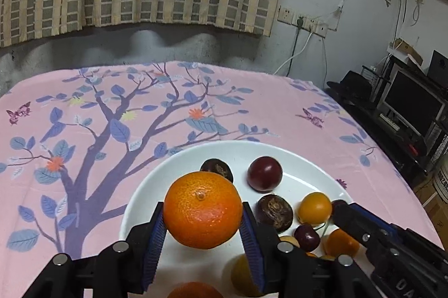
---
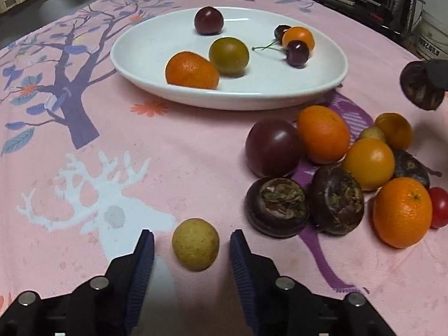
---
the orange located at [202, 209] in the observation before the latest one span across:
0.04 metres
